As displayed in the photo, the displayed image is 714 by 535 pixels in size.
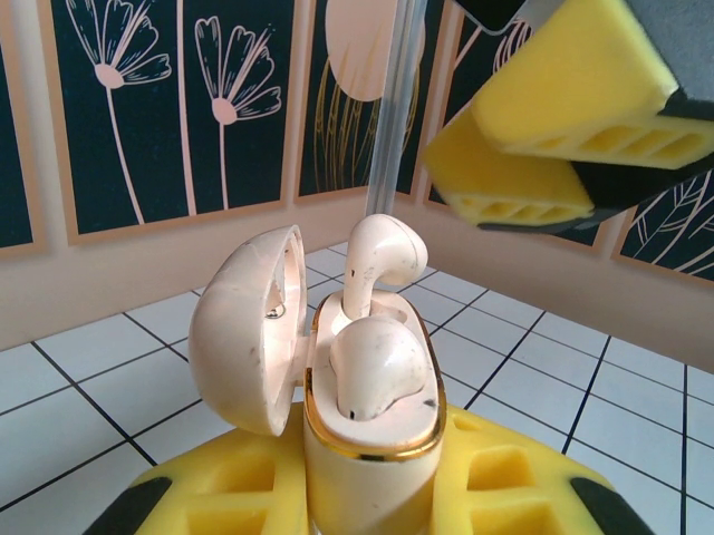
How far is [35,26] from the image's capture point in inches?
15.46

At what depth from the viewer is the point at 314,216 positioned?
31.50 inches

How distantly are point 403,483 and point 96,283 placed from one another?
1.789ft

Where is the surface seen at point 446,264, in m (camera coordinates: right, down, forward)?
(0.184, -0.011, 0.886)

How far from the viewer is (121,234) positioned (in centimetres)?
51.9

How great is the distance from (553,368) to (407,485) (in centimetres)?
57.2

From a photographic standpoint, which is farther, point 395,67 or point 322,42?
point 395,67

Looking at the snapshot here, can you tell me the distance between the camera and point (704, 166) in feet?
0.44

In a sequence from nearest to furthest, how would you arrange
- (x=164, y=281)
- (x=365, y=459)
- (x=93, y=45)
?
(x=365, y=459) → (x=93, y=45) → (x=164, y=281)

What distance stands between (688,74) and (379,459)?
0.10 m

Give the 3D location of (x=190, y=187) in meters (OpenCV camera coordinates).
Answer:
(-0.215, -0.107, 0.574)

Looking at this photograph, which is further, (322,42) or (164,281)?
(322,42)

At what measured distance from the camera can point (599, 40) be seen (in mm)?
95

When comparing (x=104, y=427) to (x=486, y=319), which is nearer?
(x=104, y=427)

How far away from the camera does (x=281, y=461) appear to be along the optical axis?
0.236ft

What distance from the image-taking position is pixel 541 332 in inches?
25.92

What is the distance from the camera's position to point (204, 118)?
1.828 feet

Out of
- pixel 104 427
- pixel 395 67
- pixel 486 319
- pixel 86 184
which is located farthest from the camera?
pixel 395 67

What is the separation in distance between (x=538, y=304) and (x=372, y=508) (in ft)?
2.62

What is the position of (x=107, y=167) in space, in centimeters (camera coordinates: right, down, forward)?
(-27.2, -11.3, 48.1)

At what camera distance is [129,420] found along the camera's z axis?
1.293ft

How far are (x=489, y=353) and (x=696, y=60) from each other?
1.718ft

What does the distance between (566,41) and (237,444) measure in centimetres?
10.7
